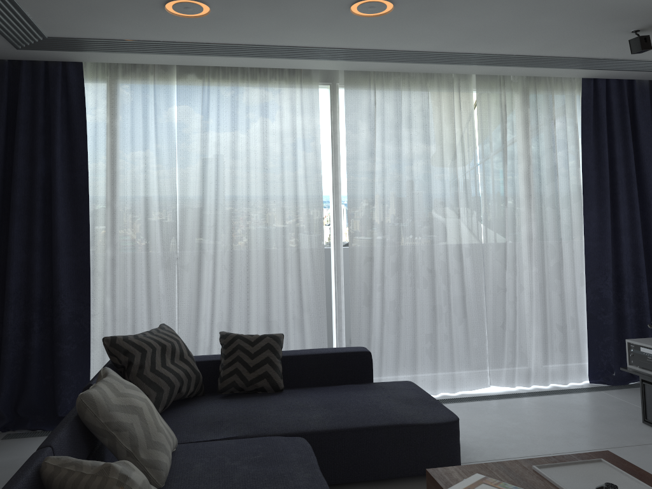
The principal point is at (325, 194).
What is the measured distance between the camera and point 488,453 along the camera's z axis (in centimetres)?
321

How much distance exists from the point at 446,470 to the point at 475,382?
2.41 meters

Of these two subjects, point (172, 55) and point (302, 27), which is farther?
point (172, 55)

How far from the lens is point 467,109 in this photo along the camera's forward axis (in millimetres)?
4615

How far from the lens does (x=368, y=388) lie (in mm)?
3464

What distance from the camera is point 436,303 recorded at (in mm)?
4421

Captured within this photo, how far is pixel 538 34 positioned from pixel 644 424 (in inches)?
103

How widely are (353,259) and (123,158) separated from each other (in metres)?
1.89

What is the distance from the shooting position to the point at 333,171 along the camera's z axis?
14.8ft

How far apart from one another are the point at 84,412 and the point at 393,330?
2694 mm

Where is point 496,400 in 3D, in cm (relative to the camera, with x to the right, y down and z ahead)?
(128, 155, 422)

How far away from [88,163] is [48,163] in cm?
27

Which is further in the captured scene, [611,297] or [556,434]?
[611,297]

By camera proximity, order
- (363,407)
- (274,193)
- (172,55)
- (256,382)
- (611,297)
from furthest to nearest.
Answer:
(611,297)
(274,193)
(172,55)
(256,382)
(363,407)

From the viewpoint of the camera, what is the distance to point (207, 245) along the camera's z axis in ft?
13.9

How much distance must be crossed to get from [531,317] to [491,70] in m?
2.01

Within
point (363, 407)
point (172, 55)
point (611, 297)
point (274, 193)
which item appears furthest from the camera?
point (611, 297)

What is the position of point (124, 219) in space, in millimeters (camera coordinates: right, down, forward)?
(-1488, 190, 4151)

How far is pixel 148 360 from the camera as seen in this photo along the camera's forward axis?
3081mm

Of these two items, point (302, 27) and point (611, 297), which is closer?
point (302, 27)

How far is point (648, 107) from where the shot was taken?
16.0 ft

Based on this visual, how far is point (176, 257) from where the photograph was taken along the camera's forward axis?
164 inches

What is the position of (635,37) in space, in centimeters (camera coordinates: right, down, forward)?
(201, -102, 365)
